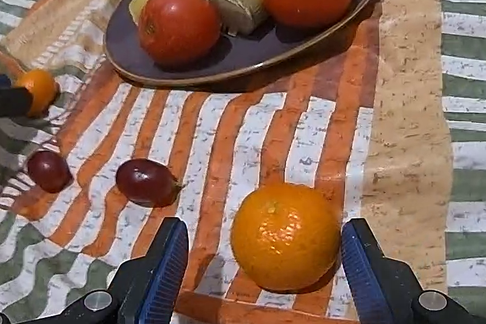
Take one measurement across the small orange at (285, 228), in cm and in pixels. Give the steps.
True size ≈ 3.6 cm
Edge pixels: (280, 291), (290, 183)
Size in the image = √((290 - 280)² + (291 - 183)²) = 108 px
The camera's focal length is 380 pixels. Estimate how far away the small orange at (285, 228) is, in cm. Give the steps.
Depth = focal length · true size / size in the image = 380 · 3.6 / 108 = 12.7 cm
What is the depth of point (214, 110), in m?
0.18
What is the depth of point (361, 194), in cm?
13.8
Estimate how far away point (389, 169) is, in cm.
13.7
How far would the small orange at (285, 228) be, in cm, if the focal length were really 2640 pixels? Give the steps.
Depth = focal length · true size / size in the image = 2640 · 3.6 / 108 = 88.0 cm
